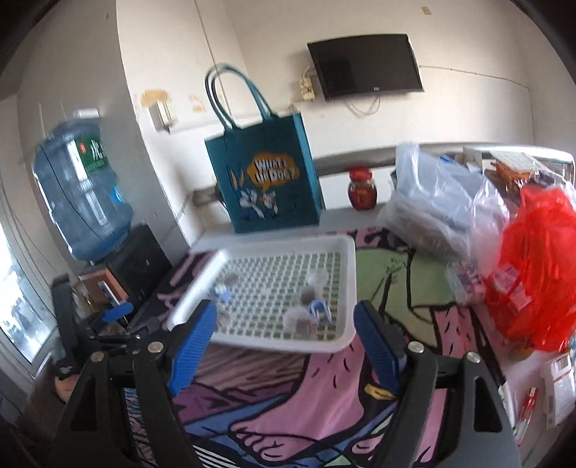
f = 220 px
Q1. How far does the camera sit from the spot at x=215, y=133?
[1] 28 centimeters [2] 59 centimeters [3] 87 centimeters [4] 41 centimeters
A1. 3

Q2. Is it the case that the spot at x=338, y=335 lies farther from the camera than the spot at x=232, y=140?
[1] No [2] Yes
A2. 1

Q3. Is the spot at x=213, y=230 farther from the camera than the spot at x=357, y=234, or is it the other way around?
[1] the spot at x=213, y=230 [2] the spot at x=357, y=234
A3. 1

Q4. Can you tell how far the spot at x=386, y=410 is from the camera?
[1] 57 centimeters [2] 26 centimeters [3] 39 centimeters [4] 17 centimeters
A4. 4

